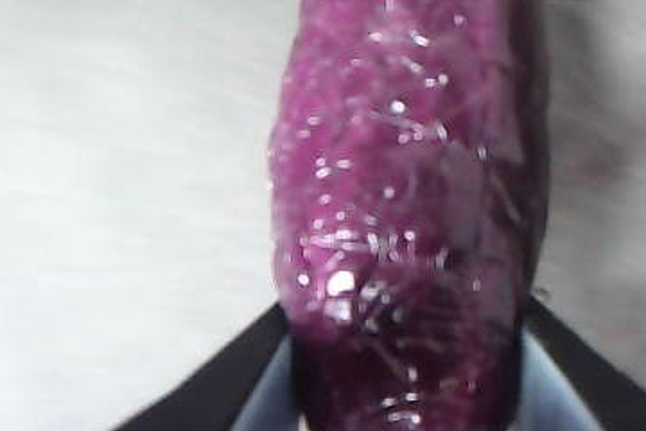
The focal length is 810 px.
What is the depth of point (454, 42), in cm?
11.2
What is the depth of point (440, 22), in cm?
11.2
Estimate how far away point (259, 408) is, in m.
0.098
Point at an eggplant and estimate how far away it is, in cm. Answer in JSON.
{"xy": [410, 148], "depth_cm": 10.8}
